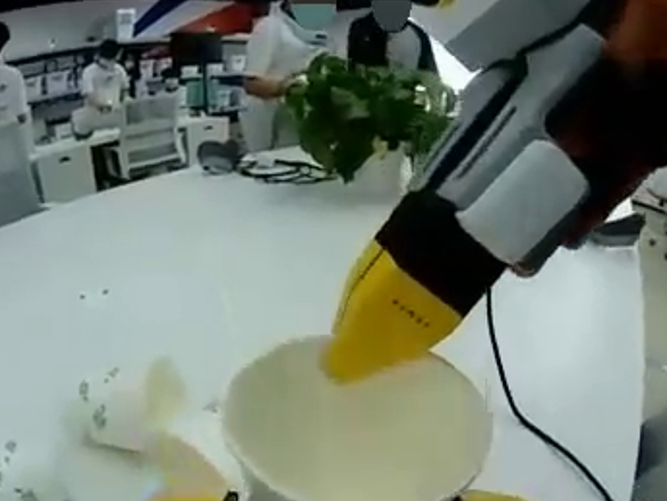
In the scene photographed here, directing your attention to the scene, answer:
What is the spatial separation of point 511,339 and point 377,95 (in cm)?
51.9

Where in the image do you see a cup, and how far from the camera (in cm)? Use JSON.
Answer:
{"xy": [348, 469], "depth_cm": 9.7}

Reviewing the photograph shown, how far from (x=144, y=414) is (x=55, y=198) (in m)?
2.697

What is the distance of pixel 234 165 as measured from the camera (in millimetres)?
1116

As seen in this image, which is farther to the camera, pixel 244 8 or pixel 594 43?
pixel 244 8

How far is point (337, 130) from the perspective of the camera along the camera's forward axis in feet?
2.517

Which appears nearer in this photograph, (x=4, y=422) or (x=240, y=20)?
(x=4, y=422)

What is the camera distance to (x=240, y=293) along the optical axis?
482 mm

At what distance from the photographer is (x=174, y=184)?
101.6 centimetres

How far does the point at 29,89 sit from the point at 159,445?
200.67 inches

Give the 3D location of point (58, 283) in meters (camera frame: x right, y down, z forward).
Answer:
(-0.400, 0.035, 0.499)

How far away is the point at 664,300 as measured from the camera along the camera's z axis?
2.182m

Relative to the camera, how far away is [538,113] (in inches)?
3.70

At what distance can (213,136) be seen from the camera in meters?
3.199

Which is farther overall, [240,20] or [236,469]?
[240,20]

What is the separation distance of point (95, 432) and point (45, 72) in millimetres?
5188

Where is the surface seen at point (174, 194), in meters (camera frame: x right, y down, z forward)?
(-0.374, -0.140, 0.915)

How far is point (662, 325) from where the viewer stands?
74.34 inches
